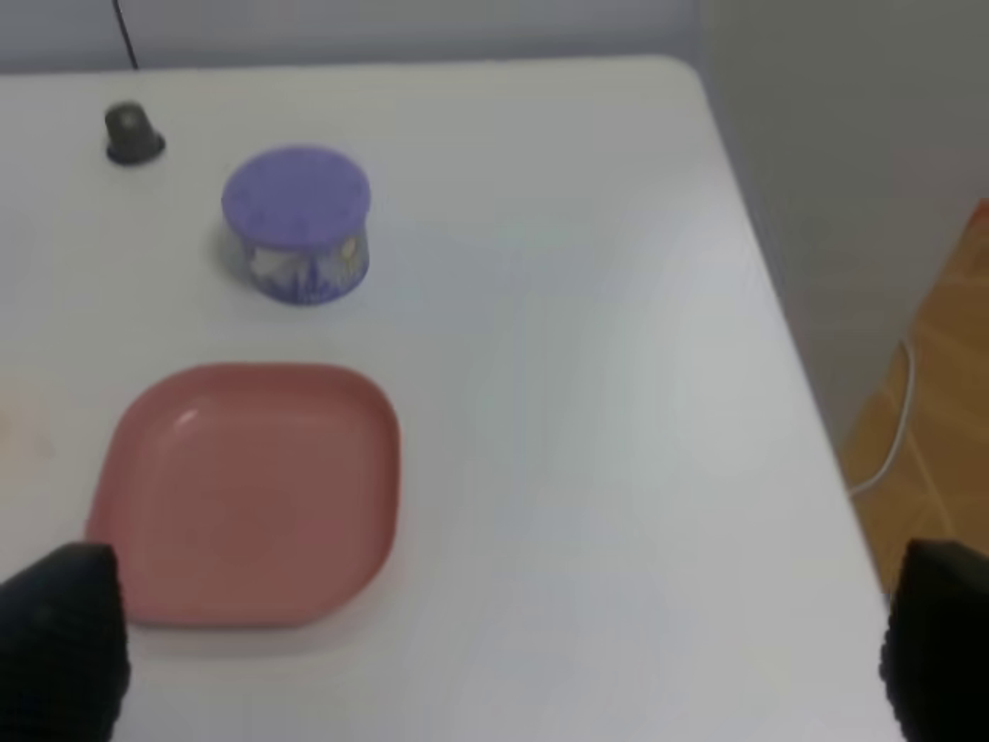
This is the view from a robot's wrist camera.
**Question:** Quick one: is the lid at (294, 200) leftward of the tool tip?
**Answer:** Yes

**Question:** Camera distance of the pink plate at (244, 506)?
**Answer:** ~43.9 cm

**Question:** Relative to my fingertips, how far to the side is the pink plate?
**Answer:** Left: 11.1 cm

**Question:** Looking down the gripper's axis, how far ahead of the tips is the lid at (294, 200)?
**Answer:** ~39.4 cm

